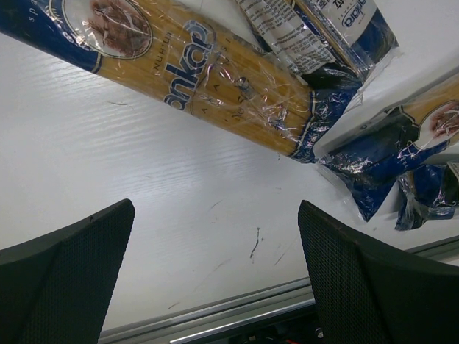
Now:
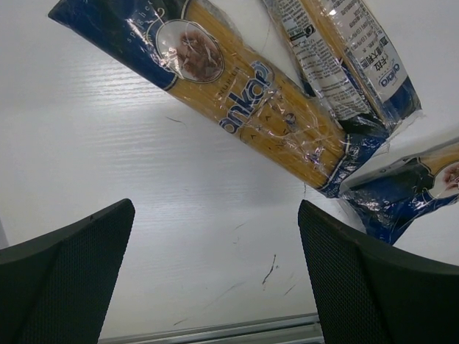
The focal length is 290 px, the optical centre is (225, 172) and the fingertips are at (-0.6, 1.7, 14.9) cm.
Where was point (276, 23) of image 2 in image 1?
out of view
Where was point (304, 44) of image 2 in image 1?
out of view
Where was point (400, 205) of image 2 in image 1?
[384, 164]
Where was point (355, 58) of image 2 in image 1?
out of view
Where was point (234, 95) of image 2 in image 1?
[172, 66]
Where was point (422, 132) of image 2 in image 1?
[403, 74]
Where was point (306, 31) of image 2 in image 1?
out of view
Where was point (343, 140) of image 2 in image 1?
[308, 98]
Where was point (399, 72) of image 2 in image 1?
[366, 5]
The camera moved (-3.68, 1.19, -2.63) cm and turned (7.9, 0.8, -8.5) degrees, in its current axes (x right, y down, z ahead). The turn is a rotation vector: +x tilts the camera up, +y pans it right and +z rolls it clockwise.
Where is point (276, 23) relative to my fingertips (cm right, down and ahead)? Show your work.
Same point in image 1: out of view, so can't triangulate
Depth by eye ≈ 23.4 cm
Right of the camera ≈ 4.1 cm
Down from the camera ≈ -12.2 cm
Offset = (right, down, depth) - fingertips = (4.1, -12.2, 23.4) - (-0.6, 1.7, 14.9) = (4.7, -13.9, 8.5) cm
Between the fingers? no
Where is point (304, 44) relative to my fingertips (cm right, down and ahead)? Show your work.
Same point in image 1: out of view, so can't triangulate
Depth by eye ≈ 23.2 cm
Right of the camera ≈ 6.3 cm
Down from the camera ≈ -10.4 cm
Offset = (right, down, depth) - fingertips = (6.3, -10.4, 23.2) - (-0.6, 1.7, 14.9) = (6.9, -12.1, 8.3) cm
Between the fingers? no
